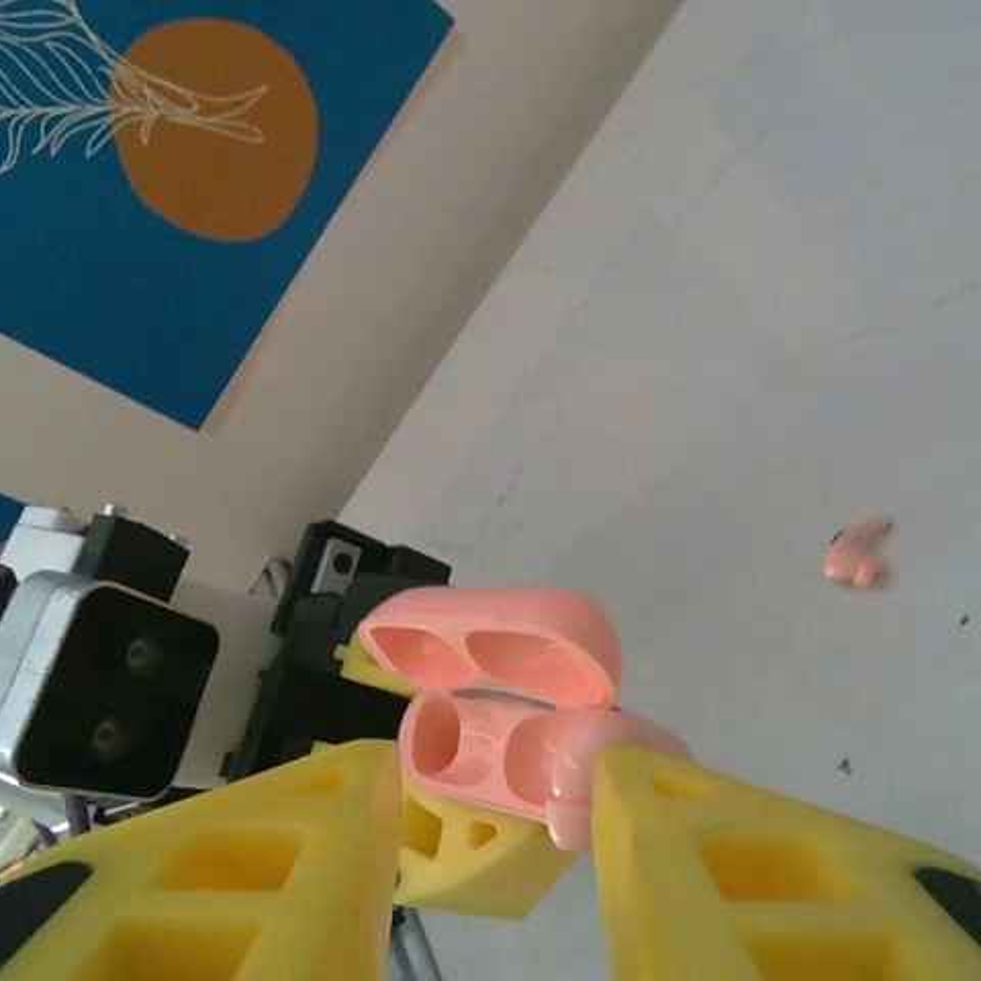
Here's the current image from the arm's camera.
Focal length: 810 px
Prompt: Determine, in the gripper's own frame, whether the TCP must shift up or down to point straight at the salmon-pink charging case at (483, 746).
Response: down

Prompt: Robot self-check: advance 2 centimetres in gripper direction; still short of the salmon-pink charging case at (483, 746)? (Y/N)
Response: Y

